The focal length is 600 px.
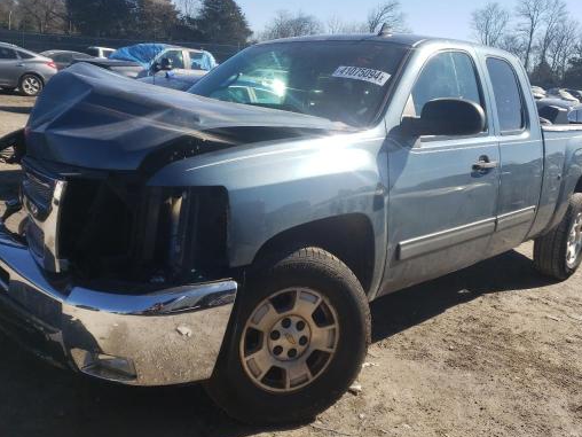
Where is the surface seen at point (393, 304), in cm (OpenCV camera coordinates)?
(78, 66, 460)

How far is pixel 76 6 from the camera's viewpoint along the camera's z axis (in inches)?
2094

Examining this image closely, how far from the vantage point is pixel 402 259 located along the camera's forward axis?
132 inches

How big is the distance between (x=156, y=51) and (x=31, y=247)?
63.1 feet

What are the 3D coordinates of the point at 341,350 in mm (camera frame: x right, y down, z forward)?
(248, 640, 2927)

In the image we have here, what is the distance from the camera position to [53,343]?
7.90ft

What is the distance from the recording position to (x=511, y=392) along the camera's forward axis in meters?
3.45

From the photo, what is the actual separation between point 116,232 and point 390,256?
1.44m

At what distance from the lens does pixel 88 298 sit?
7.59 ft

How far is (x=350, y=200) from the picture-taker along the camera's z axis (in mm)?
2912

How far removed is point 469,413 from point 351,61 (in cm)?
212

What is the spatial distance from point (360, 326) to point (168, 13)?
2294 inches

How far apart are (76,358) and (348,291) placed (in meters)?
1.24

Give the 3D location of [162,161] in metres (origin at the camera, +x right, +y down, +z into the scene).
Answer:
(-0.52, -0.23, 2.45)

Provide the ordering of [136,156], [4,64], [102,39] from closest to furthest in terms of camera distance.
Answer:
[136,156]
[4,64]
[102,39]

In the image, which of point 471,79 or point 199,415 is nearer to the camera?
point 199,415

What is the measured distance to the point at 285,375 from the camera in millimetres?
2847

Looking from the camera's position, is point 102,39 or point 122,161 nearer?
point 122,161

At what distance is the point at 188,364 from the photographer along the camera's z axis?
2477 mm

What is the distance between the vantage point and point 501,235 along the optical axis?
4204mm

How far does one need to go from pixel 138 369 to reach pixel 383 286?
1492 mm

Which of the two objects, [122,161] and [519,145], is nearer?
[122,161]

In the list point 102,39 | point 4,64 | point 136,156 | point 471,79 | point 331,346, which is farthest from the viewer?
point 102,39
